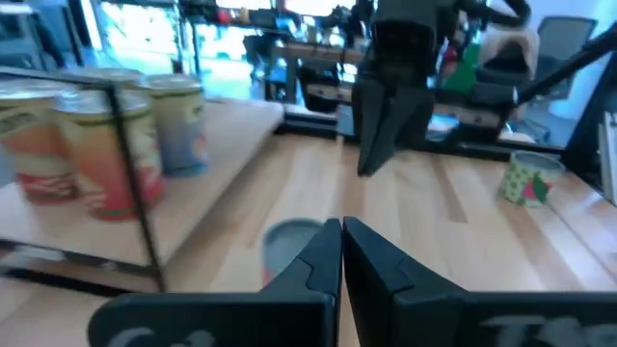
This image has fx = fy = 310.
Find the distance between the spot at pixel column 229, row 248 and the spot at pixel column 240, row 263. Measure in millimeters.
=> 25 millimeters
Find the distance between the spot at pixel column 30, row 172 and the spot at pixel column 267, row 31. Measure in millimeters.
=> 3352 millimeters
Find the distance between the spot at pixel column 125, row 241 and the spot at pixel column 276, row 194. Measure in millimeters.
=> 196 millimeters
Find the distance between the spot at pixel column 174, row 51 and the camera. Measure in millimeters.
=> 3507 millimeters
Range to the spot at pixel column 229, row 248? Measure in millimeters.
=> 319 millimeters
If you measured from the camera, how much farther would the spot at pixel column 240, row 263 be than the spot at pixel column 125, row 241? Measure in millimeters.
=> 51 millimeters
